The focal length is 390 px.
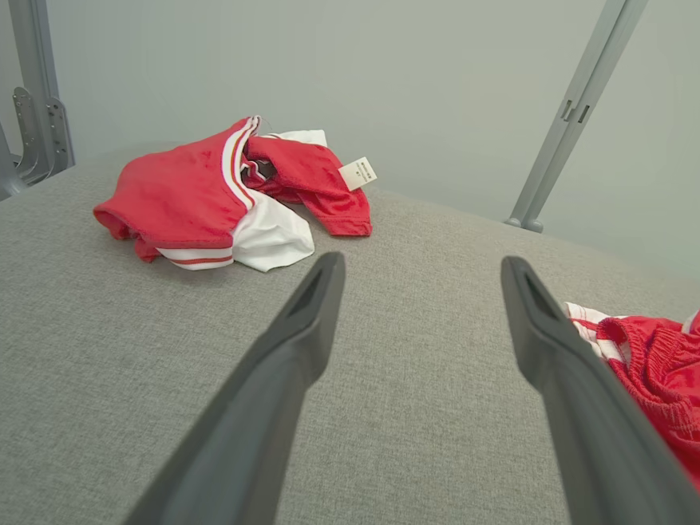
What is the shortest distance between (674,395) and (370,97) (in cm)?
63.5

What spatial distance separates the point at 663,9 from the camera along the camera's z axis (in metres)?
0.541

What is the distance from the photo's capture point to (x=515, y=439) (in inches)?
9.17

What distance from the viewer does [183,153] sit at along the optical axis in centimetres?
35.3

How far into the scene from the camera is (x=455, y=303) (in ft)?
1.047

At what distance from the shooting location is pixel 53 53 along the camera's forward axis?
2.455ft

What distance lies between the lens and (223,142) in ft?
1.235

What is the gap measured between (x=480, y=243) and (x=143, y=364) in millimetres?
322

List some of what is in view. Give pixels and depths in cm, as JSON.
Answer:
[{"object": "shorts", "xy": [698, 403], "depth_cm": 23.0}]

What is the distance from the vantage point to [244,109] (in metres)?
0.748

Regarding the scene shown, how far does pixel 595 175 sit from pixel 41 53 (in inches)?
41.90

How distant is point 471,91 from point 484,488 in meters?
0.638

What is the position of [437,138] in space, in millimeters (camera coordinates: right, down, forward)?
(163, -236, 715)

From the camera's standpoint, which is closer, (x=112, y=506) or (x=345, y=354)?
(x=112, y=506)

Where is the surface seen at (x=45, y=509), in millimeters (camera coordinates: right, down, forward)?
(-133, 109, 187)

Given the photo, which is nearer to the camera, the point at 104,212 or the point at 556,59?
the point at 104,212

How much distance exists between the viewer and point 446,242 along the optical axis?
40.0 cm

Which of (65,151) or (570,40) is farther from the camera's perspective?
(65,151)
